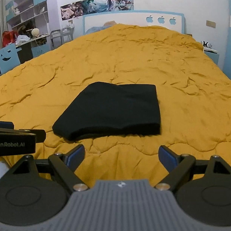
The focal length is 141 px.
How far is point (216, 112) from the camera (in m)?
0.330
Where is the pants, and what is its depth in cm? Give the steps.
Pixel: (112, 109)
Opposite edges: (62, 113), (159, 106)
Span in pixels = √((159 − 62)² + (113 − 106)²) = 97 px
Physical span ≈ 24.1 cm
Distance = focal length × physical span / span in pixels = 141 × 24.1 / 97 = 35.0 cm
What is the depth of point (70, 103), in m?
0.403
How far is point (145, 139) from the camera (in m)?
0.266
